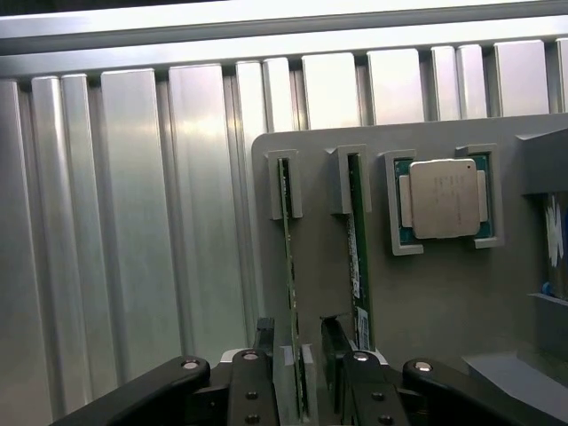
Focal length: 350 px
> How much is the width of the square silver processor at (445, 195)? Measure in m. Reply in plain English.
Somewhere near 0.038 metres.
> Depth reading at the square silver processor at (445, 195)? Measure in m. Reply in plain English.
Approximately 0.191 metres.
